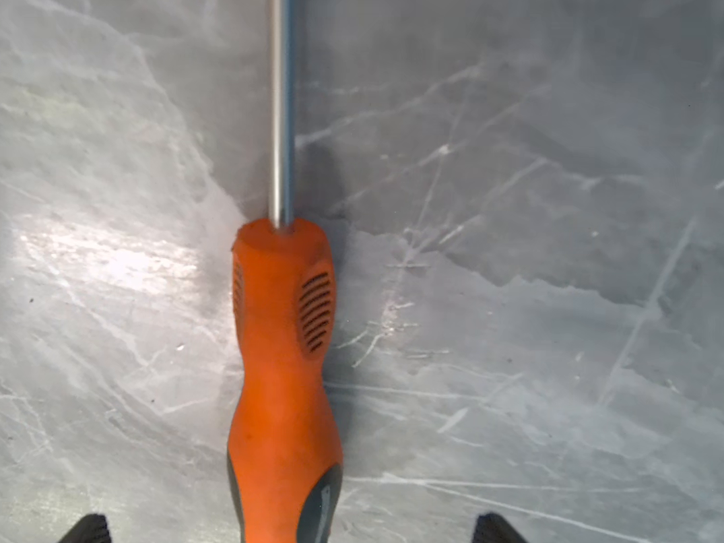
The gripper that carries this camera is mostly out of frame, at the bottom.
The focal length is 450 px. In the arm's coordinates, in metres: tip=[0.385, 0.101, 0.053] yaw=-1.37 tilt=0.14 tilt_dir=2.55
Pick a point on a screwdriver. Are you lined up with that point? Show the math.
Screwdriver: pixel (285, 444)
Spot straight below the gripper: (303, 479)
Offset right in the picture ≈ -0.005 m
Offset up in the picture ≈ 0.007 m
Picture right, in the arm's axes = (cos(yaw), sin(yaw)) = (cos(-1.37), sin(-1.37)) = (0.199, -0.980)
Picture up, in the arm's axes = (-sin(yaw), cos(yaw)) = (0.980, 0.199)
Move = offset right × picture right + offset up × picture up = -0.005 × (0.199, -0.980) + 0.007 × (0.980, 0.199) = (0.006, 0.006) m
Target = tip + move = (0.385, 0.101) + (0.006, 0.006) = (0.391, 0.107) m
Length of the move = √(0.006² + 0.006²) = 0.008 m
Lined up (within 0.02 m)? 0.008 < 0.02, so yes
